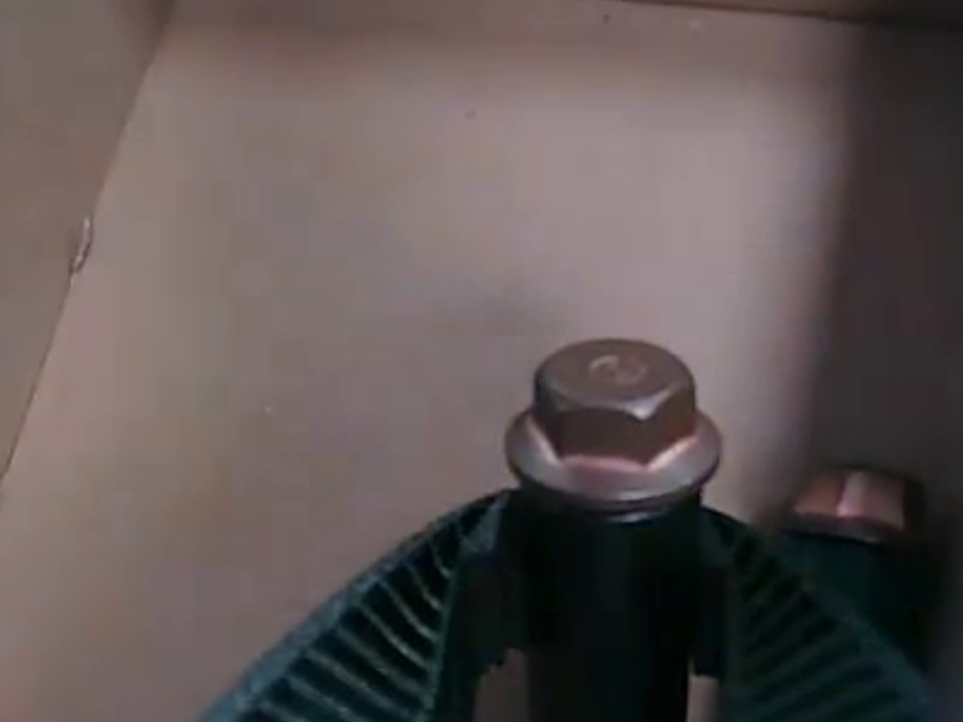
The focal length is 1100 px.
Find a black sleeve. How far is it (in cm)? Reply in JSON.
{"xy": [600, 635], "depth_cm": 12.0}
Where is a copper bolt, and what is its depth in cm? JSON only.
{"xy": [615, 413], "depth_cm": 11.1}
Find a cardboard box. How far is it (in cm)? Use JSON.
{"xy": [401, 254], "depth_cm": 17.2}
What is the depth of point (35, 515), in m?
0.17
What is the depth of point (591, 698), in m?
0.12
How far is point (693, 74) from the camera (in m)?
0.17
